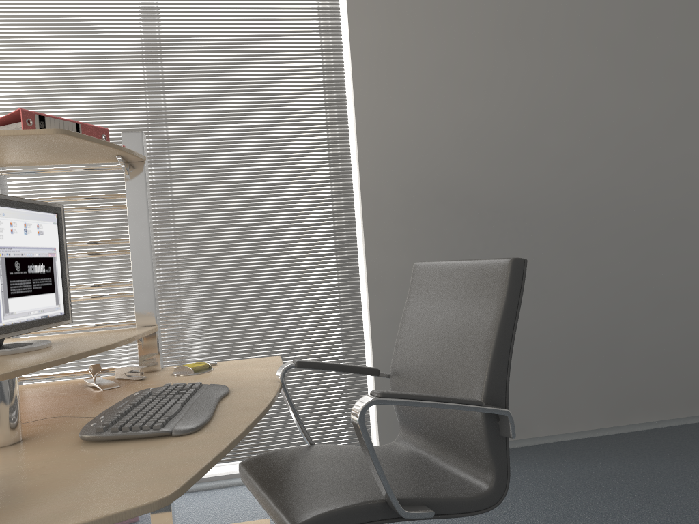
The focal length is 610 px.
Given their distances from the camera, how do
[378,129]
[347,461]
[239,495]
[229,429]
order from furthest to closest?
[378,129] → [239,495] → [347,461] → [229,429]

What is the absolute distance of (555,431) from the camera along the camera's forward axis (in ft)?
10.8

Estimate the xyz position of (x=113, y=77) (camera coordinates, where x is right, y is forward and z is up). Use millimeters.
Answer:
(-1153, 2959, 902)

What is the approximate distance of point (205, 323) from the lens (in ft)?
9.95

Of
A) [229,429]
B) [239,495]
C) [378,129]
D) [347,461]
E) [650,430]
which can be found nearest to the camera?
[229,429]

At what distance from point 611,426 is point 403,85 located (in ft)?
7.14

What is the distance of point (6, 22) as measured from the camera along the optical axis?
288 centimetres

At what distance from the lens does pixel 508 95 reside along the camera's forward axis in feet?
10.7

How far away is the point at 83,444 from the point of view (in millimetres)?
1249

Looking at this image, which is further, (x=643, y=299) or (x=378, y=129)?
(x=643, y=299)

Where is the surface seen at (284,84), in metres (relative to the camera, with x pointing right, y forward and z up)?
(-0.33, 3.11, 0.91)

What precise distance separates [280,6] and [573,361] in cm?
245

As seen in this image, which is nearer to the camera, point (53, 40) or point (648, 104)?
point (53, 40)

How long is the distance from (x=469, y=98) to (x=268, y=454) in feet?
7.36

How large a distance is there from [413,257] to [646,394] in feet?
5.10

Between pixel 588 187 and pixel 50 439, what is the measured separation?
9.62ft

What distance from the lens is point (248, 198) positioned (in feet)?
10.1

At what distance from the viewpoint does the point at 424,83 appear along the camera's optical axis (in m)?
3.17

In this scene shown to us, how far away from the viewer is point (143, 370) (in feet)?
6.86

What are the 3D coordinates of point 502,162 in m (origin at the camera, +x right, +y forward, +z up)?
(0.82, 3.24, 0.53)

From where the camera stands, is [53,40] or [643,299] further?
[643,299]

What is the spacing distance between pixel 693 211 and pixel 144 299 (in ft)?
9.93

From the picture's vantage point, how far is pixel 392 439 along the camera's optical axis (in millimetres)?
3130
